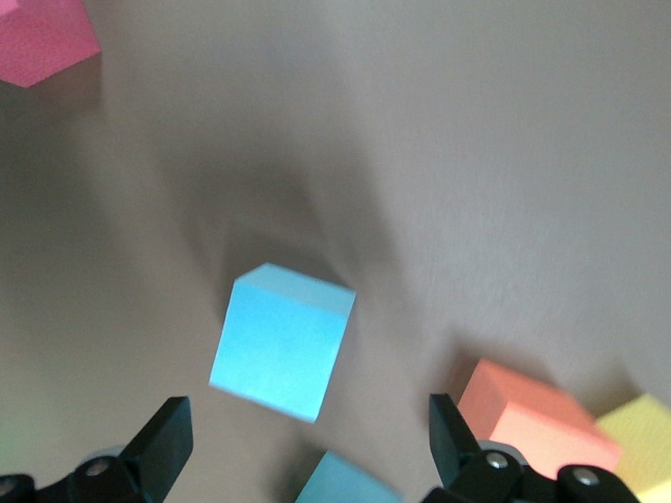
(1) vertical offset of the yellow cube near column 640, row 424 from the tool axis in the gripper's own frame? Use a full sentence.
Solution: In the end effector's frame, the vertical correction needed to align with the yellow cube near column 640, row 424 is 4.7 cm down.
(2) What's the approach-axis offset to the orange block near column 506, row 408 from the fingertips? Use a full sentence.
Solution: In the gripper's forward direction, the gap from the tips to the orange block near column 506, row 408 measures 3.4 cm.
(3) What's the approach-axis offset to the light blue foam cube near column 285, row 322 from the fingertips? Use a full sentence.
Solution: In the gripper's forward direction, the gap from the tips to the light blue foam cube near column 285, row 322 measures 4.4 cm.
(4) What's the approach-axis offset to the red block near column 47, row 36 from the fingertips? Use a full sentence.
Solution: In the gripper's forward direction, the gap from the tips to the red block near column 47, row 36 measures 8.7 cm.
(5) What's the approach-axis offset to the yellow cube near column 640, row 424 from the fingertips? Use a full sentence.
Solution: In the gripper's forward direction, the gap from the tips to the yellow cube near column 640, row 424 measures 6.1 cm.
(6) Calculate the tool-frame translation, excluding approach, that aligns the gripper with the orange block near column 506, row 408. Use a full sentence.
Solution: The alignment correction needed for the orange block near column 506, row 408 in the gripper's own frame is 9.5 cm right and 2.2 cm down.
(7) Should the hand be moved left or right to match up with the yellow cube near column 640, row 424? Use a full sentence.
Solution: To center on the yellow cube near column 640, row 424, the arm must translate right.
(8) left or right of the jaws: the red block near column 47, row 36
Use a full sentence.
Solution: Relative to the end effector, the red block near column 47, row 36 falls on the left.
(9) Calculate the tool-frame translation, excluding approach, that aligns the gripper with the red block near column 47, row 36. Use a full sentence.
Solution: The sideways and vertical offset from the gripper's axis to the red block near column 47, row 36 is 15.3 cm left and 17.4 cm up.
